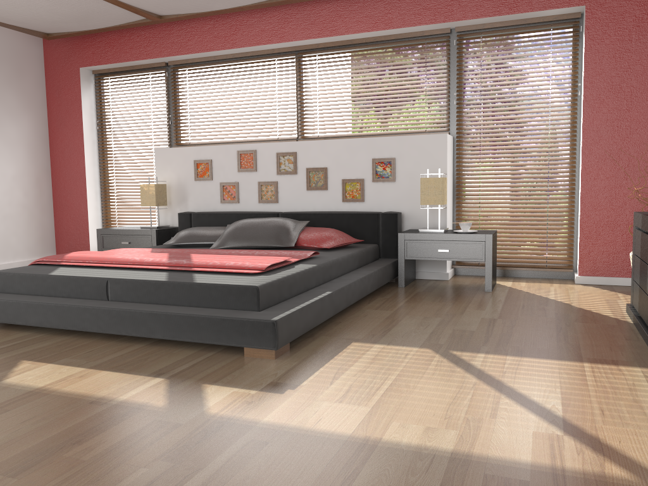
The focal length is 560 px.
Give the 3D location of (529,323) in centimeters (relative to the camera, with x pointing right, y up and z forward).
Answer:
(116, -45, 316)

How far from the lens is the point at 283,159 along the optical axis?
510cm

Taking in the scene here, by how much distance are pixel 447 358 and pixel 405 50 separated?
3208 millimetres

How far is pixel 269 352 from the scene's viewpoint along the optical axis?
101 inches

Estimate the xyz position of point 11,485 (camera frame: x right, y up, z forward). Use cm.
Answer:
(-83, -64, 149)

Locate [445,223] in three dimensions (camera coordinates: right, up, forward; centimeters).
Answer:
(100, 16, 462)

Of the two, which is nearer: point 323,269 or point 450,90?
point 323,269

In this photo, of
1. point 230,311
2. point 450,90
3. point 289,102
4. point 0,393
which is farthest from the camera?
point 289,102

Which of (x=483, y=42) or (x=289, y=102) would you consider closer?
(x=483, y=42)

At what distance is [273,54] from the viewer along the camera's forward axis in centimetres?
538

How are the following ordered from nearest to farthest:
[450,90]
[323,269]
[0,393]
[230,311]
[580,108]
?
[0,393], [230,311], [323,269], [580,108], [450,90]

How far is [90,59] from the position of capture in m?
5.92

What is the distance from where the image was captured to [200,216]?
527cm

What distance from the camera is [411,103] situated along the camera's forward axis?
16.1 ft

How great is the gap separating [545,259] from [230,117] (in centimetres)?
327

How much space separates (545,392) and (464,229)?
88.8 inches

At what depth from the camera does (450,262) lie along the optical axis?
15.9 feet

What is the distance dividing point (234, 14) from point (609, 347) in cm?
430

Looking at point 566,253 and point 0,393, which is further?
point 566,253

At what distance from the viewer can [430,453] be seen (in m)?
1.63

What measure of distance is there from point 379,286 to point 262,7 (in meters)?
2.69

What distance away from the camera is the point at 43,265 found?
3622 mm

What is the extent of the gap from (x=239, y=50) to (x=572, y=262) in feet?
11.6
